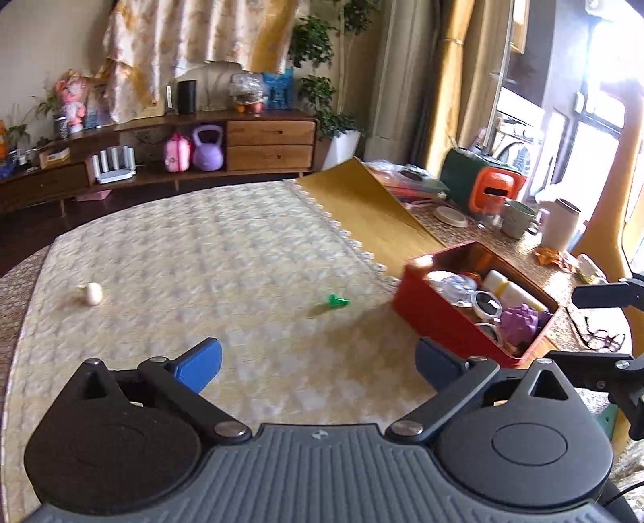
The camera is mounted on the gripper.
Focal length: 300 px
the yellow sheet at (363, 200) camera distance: 63.3 cm
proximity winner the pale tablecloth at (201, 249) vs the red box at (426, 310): the red box
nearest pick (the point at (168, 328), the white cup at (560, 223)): the point at (168, 328)
